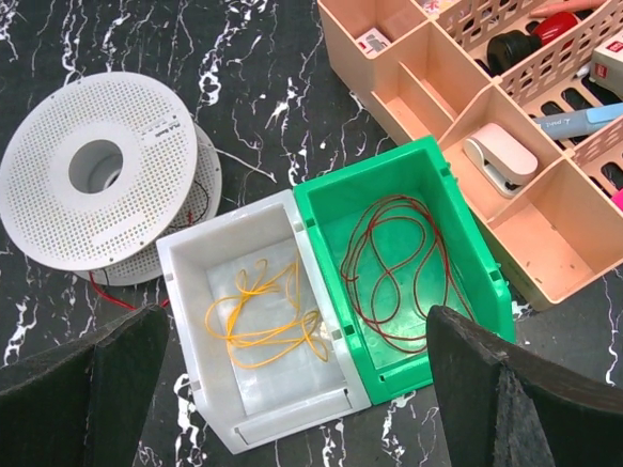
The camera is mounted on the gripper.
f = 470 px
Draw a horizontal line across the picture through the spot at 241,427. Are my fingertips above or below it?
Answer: Above
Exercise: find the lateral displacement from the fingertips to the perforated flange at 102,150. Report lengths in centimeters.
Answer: 19.8 to the left
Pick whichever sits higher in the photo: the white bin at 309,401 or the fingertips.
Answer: The fingertips
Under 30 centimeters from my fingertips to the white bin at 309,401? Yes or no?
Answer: Yes
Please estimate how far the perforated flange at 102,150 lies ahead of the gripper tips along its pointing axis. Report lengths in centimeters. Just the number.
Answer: 29.0
